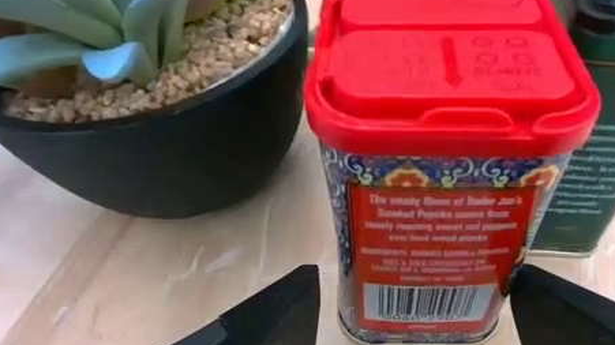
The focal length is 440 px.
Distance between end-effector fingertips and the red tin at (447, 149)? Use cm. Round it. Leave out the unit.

5

